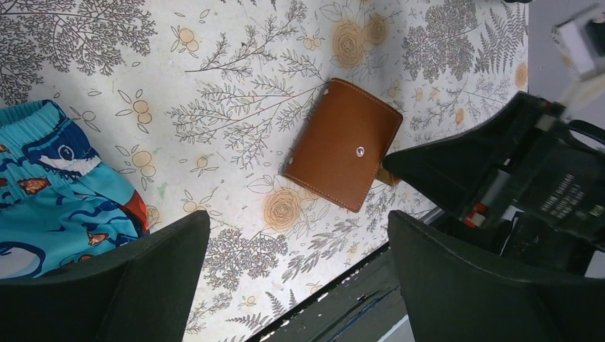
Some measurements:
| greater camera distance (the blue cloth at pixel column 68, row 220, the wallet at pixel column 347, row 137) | the wallet |
